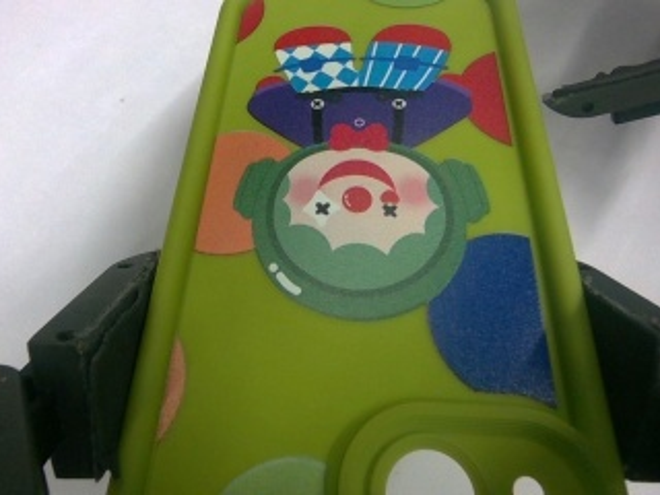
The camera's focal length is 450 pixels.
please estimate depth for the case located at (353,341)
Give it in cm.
6.9 centimeters

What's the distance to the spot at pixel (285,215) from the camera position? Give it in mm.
78 millimeters

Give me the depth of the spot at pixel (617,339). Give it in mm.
67 millimeters

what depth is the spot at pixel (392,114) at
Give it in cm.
8.7 centimeters

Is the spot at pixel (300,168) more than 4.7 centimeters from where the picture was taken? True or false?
True

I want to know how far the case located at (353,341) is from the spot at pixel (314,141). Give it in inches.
1.5 inches

